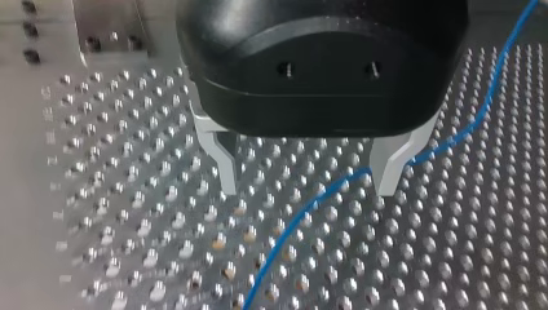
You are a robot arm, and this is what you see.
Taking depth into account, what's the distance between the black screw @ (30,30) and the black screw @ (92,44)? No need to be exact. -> They're about 5 cm apart.
